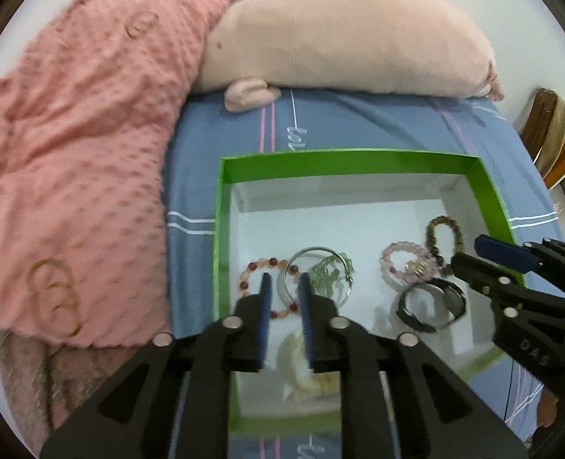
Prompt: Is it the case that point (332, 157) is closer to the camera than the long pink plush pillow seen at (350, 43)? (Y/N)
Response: Y

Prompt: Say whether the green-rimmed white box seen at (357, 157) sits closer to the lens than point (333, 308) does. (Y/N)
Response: N

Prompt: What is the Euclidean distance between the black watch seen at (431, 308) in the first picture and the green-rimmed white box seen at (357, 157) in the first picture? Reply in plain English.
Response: Roughly 6.7 inches in a straight line.

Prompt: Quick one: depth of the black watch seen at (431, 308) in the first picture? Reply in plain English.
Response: The depth is 7.4 inches.

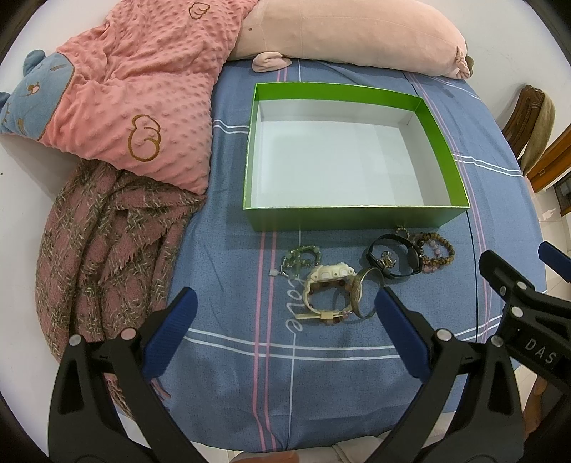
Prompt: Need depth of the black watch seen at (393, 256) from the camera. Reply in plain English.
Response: 10.4 inches, roughly.

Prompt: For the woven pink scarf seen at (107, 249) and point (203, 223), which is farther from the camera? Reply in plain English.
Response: Point (203, 223) is deeper.

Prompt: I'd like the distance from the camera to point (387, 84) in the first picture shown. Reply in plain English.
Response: About 11.2 inches.

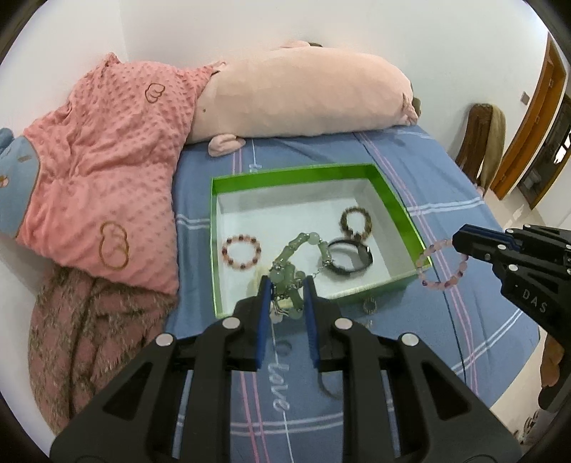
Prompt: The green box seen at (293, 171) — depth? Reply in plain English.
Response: Estimated at 13.4 inches.

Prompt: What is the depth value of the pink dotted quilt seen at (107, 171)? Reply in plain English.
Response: Its depth is about 9.7 inches.

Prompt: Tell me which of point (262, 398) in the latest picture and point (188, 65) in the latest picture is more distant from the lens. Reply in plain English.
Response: Point (188, 65) in the latest picture, by depth.

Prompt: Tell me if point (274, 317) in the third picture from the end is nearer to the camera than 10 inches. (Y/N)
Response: Y

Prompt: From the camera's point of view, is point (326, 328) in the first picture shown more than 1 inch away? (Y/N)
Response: Y

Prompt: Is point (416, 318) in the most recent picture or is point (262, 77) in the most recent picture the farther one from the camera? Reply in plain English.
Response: It would be point (262, 77) in the most recent picture.

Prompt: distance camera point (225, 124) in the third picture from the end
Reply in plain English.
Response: I'd estimate 11.6 inches.

